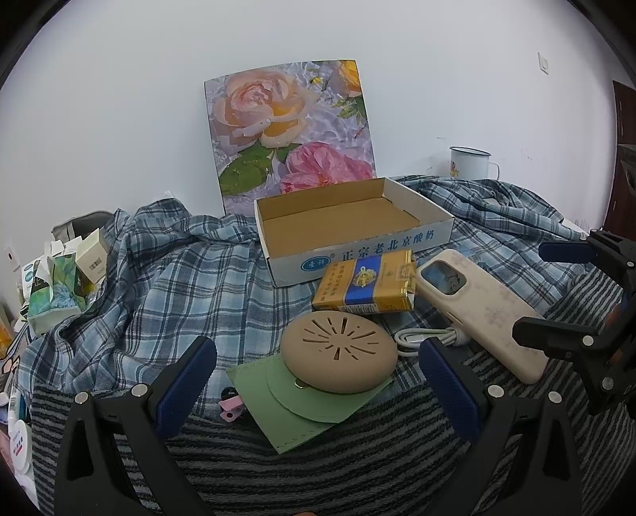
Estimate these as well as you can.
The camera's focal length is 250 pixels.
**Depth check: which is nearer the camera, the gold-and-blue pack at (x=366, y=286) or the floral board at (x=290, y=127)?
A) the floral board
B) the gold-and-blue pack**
B) the gold-and-blue pack

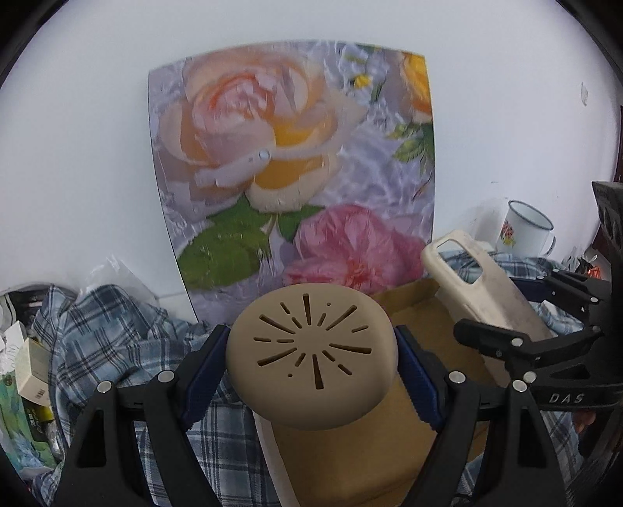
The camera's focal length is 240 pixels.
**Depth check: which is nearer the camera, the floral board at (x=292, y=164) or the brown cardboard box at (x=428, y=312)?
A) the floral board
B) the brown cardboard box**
A) the floral board

